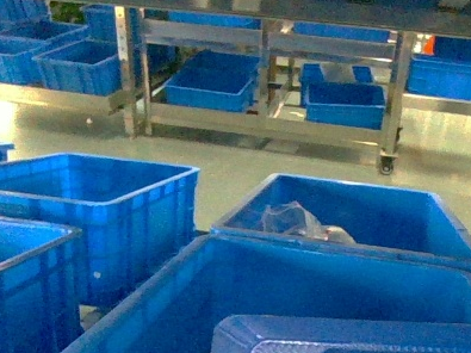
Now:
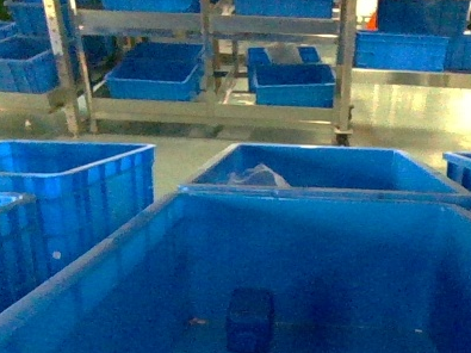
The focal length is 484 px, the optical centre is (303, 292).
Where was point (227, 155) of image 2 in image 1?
[265, 188]
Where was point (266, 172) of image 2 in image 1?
[298, 209]
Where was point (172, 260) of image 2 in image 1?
[197, 301]
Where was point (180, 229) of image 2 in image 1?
[208, 271]
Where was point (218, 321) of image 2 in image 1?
out of view
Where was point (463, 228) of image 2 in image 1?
out of view
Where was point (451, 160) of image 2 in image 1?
out of view
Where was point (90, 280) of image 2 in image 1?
[116, 336]
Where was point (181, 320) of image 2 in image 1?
out of view
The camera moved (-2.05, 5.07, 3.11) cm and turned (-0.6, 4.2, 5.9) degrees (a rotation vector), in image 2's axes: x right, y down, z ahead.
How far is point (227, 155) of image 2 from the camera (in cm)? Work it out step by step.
In image 1: (265, 188)
Lens distortion: small
Without the rotation = (265, 188) rotated by (0.6, -4.2, -5.9) degrees = (218, 188)
Parallax in y = 188 - 155 = 33 px
Pixels from centre = 188 - 292 = -104 px
Depth = (focal length × move down - pixels from centre × move ahead) / parallax = (484 × 5.07 - (-104) × 3.11) / 33 = (2453.88 - (-323.44)) / 33 = 2777.32 / 33 = 84.2 cm
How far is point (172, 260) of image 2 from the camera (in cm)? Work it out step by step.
In image 1: (197, 301)
Lens distortion: small
Without the rotation = (197, 301) rotated by (0.6, -4.2, -5.9) degrees = (161, 309)
Parallax in y = 309 - 260 = 49 px
Pixels from centre = 309 - 292 = 17 px
Depth = (focal length × move down - pixels from centre × move ahead) / parallax = (484 × 5.07 - 17 × 3.11) / 49 = (2453.88 - 52.87) / 49 = 2401.01 / 49 = 49.0 cm
